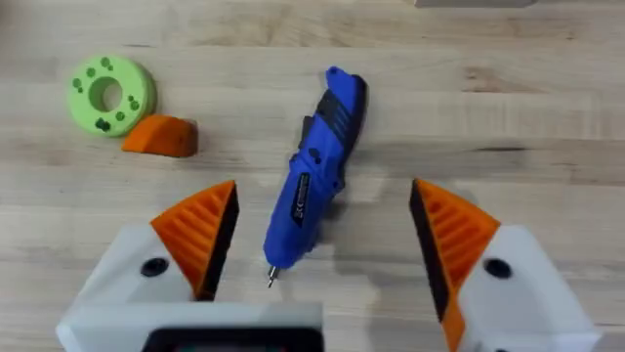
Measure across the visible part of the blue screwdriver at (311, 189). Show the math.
Real size ~ 19.6 cm
Opposite edges: (286, 268), (349, 74)
Size in the image = sqrt((349 - 286)**2 + (268 - 74)**2) = 204 px
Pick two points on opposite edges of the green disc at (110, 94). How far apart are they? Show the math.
Real size ~ 8.8 cm
Opposite edges: (80, 125), (139, 66)
Size in the image = sqrt((139 - 80)**2 + (125 - 66)**2) = 83 px
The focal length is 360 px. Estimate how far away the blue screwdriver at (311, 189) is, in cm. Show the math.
Depth = focal length * real size / size in the image = 360 * 19.6 / 204 = 34.6 cm
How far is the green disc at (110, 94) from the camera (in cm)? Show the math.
Depth = focal length * real size / size in the image = 360 * 8.8 / 83 = 38.2 cm
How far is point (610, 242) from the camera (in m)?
0.353
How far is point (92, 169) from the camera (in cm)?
39.7
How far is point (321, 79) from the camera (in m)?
0.379
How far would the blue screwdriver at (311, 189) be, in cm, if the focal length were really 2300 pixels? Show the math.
Depth = focal length * real size / size in the image = 2300 * 19.6 / 204 = 221.0 cm
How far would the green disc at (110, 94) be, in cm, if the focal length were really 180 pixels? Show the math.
Depth = focal length * real size / size in the image = 180 * 8.8 / 83 = 19.1 cm
